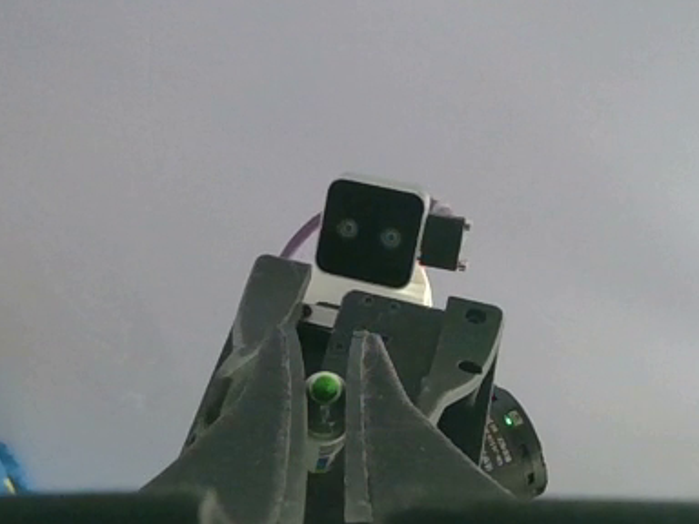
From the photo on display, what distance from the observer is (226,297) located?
843mm

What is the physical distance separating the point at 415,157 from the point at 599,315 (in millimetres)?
268

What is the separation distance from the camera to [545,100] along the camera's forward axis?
866mm

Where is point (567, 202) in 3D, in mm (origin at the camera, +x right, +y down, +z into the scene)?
(240, -66, 865)

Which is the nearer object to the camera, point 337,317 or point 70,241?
point 337,317

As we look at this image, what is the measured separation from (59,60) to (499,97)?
0.480 m

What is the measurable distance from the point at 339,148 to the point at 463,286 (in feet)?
0.664

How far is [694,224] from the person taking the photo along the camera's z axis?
0.874m

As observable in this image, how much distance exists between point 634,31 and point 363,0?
1.005 ft

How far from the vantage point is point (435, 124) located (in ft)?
2.821

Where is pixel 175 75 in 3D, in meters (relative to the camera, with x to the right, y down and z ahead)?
(-0.188, -0.202, 0.843)

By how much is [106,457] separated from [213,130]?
367 mm

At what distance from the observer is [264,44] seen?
0.851m

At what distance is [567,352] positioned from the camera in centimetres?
86.2

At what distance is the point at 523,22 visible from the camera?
86.6 centimetres

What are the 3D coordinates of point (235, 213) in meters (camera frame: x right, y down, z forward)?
(-0.123, -0.052, 0.846)

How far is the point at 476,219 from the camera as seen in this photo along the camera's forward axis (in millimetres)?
860

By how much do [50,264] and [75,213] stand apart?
0.197 feet

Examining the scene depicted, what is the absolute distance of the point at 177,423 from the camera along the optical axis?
2.742 feet

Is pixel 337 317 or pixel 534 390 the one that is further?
pixel 534 390

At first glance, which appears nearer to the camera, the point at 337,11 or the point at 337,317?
the point at 337,317
